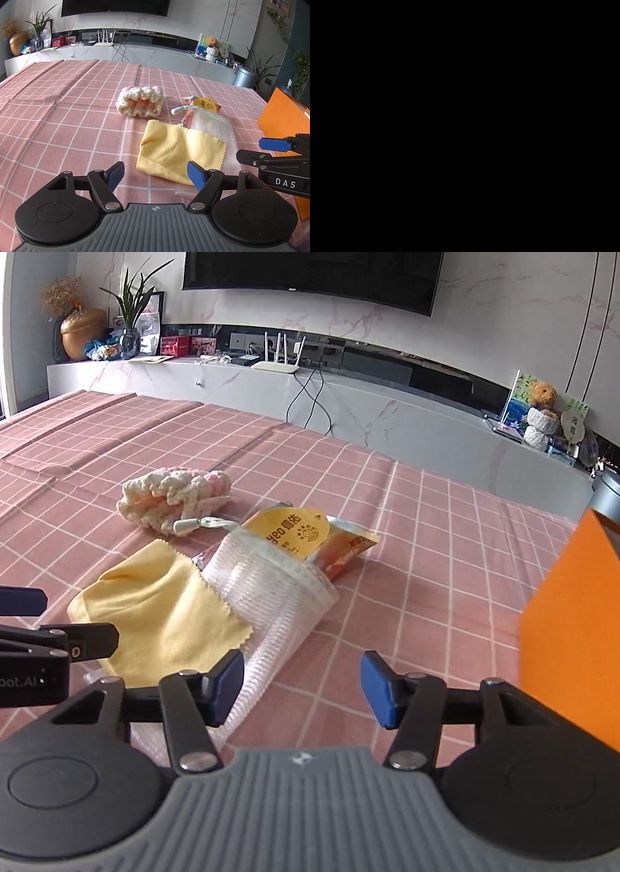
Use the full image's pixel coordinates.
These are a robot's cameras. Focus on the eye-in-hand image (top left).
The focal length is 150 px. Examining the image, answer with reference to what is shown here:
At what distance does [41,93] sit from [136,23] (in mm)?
1435

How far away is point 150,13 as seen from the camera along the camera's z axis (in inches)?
43.02

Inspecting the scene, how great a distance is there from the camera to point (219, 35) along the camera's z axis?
4.314ft

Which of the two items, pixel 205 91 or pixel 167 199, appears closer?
pixel 167 199

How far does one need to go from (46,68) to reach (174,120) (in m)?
0.512

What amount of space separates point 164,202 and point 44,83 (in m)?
0.416

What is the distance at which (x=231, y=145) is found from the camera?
0.194 metres

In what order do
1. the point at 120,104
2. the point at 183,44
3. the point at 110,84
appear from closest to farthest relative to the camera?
the point at 120,104
the point at 110,84
the point at 183,44

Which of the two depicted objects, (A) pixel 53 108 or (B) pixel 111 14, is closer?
(A) pixel 53 108

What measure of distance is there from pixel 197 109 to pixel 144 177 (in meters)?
0.125

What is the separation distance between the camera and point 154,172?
162mm

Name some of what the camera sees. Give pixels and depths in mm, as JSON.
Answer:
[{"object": "yellow cloth", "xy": [180, 149], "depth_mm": 192}]

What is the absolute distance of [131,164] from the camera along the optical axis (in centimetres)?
17.6

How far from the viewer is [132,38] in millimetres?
1354

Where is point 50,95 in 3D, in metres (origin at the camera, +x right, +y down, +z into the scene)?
(-0.238, -0.076, 0.255)

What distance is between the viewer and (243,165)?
0.654 ft

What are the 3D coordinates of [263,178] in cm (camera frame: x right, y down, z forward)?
(10.2, 4.6, 10.3)

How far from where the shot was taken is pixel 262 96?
179.3 cm
